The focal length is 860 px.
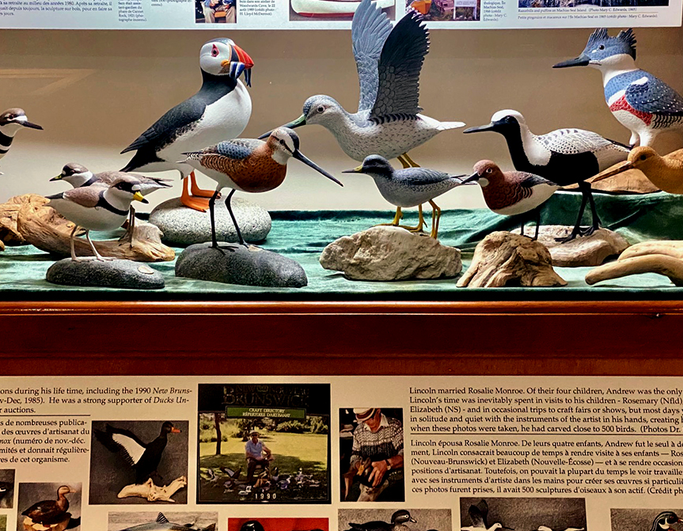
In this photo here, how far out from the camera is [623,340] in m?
1.65

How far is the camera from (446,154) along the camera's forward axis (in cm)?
180

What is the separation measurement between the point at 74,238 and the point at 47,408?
1.21 feet

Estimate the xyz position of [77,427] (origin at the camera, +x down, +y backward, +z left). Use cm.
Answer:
(30, -158, 49)

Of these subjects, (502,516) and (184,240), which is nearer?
(502,516)

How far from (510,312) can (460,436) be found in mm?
252

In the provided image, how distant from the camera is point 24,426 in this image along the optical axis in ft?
5.18

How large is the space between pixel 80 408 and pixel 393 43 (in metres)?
0.95

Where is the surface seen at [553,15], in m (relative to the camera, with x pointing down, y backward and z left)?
(-0.51, -1.77, -0.43)

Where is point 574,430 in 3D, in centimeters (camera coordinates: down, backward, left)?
(30, -161, -43)

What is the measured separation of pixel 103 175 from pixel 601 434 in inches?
43.1

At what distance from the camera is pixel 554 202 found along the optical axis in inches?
74.8

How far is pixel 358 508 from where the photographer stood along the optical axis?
157 cm

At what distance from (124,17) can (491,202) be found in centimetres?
83

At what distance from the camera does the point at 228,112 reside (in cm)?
177

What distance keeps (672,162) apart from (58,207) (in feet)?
4.12

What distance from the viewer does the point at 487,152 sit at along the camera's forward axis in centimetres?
180

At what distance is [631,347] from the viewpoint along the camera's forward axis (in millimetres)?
1649

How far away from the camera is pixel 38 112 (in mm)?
1727
